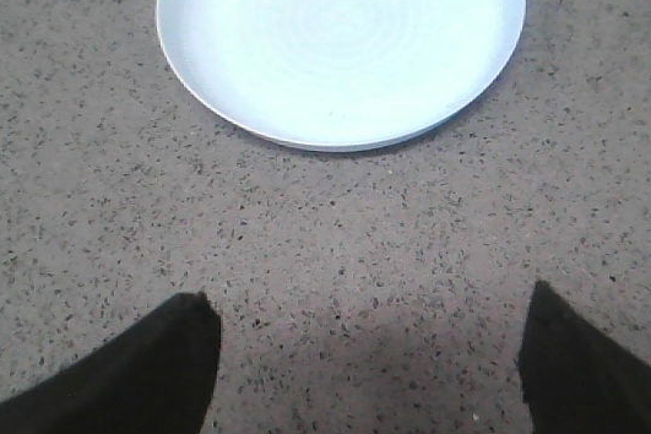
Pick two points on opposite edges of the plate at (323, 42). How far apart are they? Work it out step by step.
True size ≈ 17.1 cm
Edge pixels: (161, 42), (515, 42)
Size in the image = 515 - 161 = 354 px
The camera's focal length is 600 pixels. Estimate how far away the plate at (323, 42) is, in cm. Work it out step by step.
Depth = focal length × true size / size in the image = 600 × 17.1 / 354 = 29.0 cm
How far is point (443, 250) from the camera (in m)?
0.262
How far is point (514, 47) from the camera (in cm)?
28.6
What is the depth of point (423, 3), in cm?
32.6
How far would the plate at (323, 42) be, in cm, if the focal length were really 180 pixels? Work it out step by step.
Depth = focal length × true size / size in the image = 180 × 17.1 / 354 = 8.7 cm
